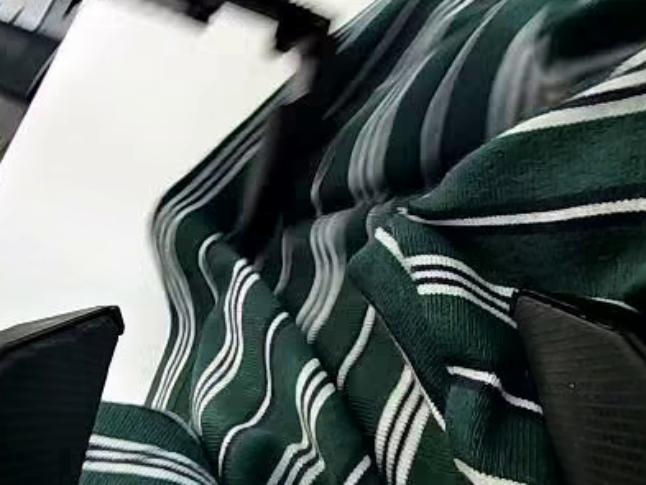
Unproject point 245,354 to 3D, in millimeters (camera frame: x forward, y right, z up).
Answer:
(165, -26, -38)

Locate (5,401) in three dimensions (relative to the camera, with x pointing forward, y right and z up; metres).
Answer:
(0.060, -0.041, -0.021)

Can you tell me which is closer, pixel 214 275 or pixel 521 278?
pixel 521 278

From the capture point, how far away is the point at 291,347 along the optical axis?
0.490 feet

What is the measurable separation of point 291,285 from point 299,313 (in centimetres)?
1.7

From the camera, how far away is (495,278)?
0.113m

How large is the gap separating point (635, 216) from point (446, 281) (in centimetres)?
3.7

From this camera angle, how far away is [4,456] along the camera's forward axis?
59 mm

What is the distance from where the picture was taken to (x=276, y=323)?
6.41 inches

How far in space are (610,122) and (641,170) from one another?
0.012 metres

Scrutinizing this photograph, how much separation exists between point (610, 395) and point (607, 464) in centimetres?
1.0

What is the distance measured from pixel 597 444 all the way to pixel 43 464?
8.2 centimetres

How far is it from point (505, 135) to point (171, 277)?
0.518 feet

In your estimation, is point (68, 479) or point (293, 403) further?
point (293, 403)

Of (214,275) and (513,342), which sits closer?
(513,342)

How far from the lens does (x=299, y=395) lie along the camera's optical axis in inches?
5.32

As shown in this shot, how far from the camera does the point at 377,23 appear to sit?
0.229m

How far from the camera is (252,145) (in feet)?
0.718

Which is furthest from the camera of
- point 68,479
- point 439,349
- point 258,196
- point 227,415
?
point 258,196

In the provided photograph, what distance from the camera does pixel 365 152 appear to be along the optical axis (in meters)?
0.182

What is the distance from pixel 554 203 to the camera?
4.24 inches

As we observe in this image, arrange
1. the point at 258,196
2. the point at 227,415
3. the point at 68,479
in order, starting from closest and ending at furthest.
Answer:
the point at 68,479, the point at 227,415, the point at 258,196

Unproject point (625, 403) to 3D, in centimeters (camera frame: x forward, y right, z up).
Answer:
(6.8, 4.0, -2.2)
